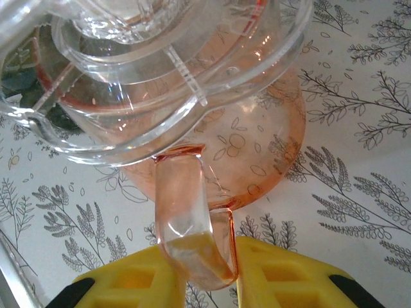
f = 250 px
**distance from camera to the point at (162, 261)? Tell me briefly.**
It's 0.073 m away.

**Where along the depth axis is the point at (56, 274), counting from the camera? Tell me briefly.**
I'd say 0.148 m.

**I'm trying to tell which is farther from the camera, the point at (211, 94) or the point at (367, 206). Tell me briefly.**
The point at (367, 206) sits farther back.

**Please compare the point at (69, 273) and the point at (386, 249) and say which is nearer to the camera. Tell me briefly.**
Looks like the point at (386, 249).

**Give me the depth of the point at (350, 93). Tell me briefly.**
Approximately 0.138 m.

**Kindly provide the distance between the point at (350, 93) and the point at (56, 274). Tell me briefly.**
Looks like 0.200 m.

